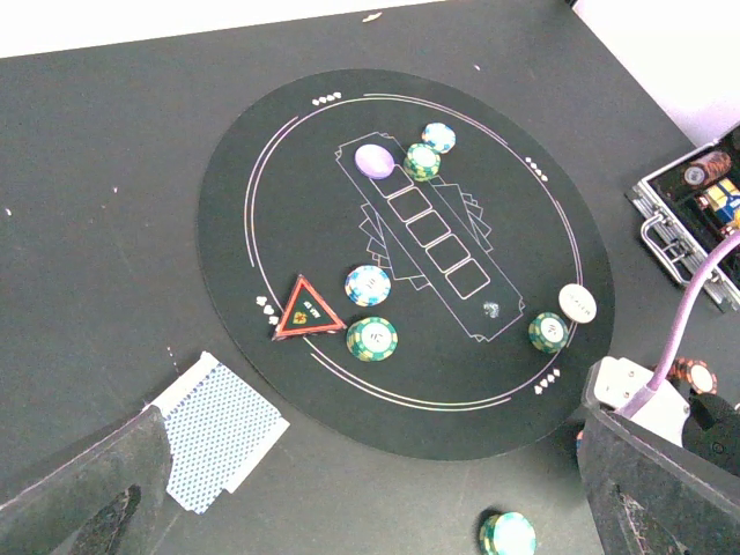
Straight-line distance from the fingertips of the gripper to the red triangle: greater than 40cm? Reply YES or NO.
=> NO.
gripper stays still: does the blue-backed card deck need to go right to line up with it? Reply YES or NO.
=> YES.
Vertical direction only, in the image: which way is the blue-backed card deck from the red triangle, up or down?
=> Down.
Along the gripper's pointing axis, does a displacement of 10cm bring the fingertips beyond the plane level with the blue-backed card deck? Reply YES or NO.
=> NO.
